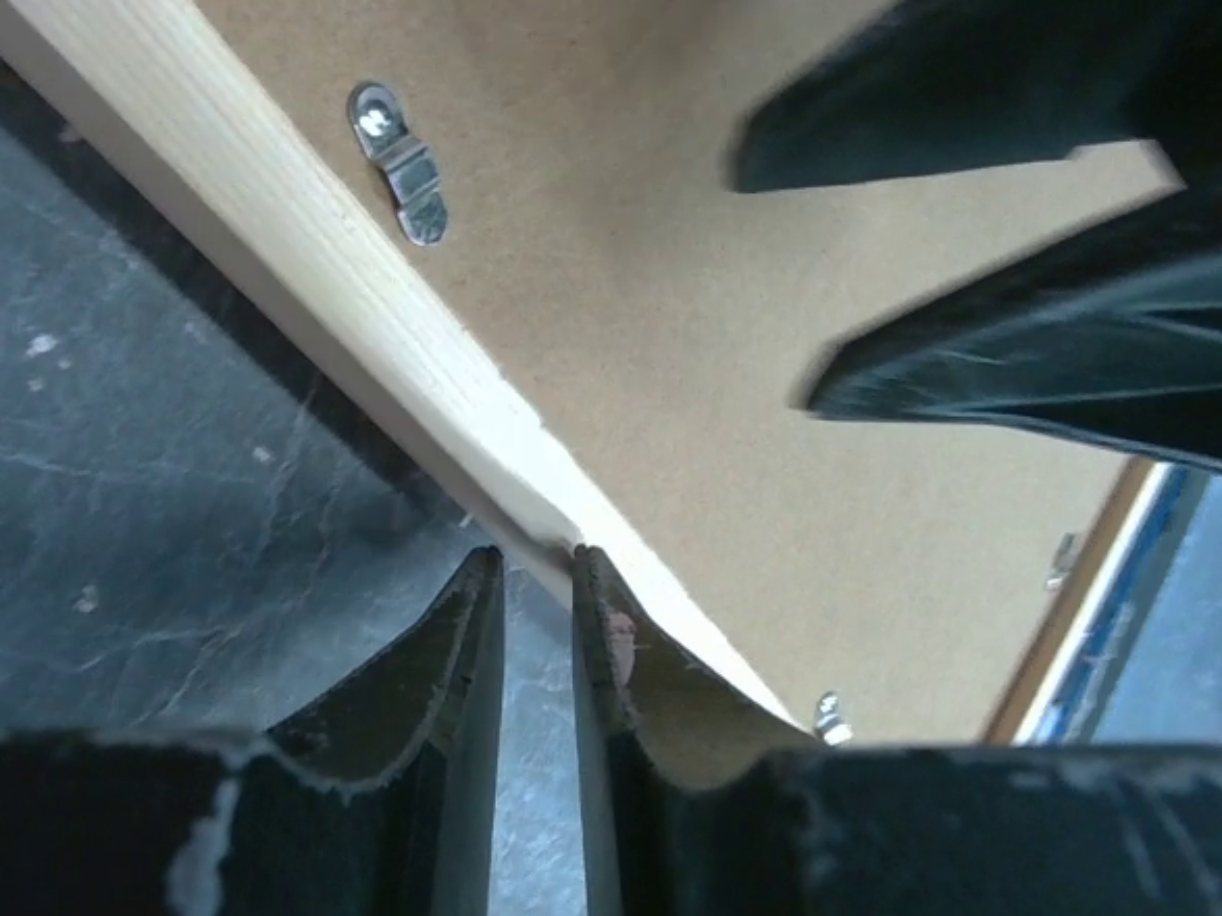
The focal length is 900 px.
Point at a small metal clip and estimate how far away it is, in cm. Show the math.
Position in the image: (398, 153)
Edge pixels: (363, 83), (440, 237)
Size in the image = sqrt((440 - 363)^2 + (237 - 83)^2) = 172 px
True size ≈ 2.3 cm
Depth = focal length * true size / size in the image = 900 * 2.3 / 172 = 12.0 cm
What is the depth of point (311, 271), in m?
0.108
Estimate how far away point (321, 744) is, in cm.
7.2
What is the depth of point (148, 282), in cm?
11.5
